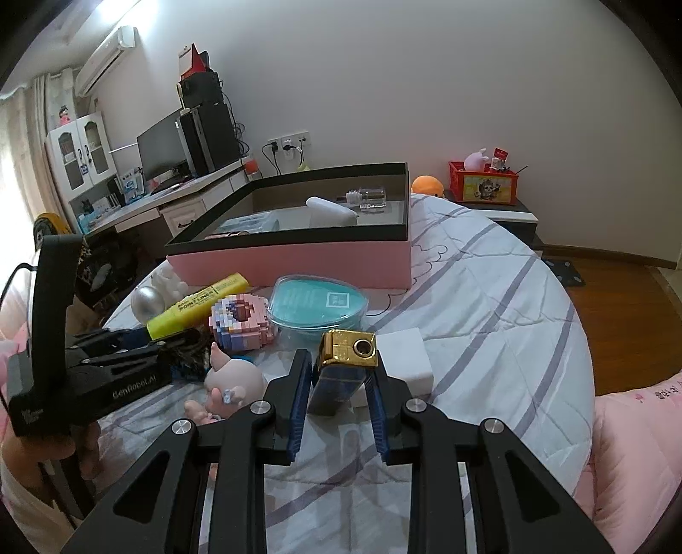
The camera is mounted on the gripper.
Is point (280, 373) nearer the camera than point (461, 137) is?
yes
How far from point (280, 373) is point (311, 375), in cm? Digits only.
7.2
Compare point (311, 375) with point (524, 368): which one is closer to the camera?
point (311, 375)
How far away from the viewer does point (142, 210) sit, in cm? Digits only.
108.6
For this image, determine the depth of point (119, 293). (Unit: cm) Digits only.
141.3
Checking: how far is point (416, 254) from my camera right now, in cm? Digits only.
25.4
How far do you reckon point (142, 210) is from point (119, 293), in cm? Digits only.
74.7
